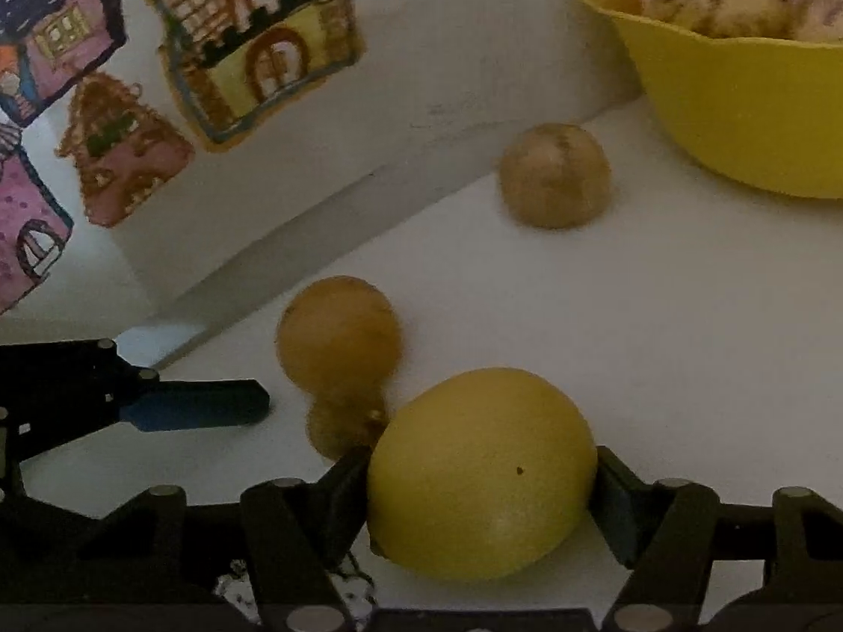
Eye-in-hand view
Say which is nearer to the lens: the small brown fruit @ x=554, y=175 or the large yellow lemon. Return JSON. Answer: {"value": "large yellow lemon"}
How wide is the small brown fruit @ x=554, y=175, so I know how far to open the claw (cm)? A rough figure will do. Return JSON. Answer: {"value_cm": 5}
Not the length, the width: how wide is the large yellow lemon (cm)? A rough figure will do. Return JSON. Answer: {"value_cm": 5}
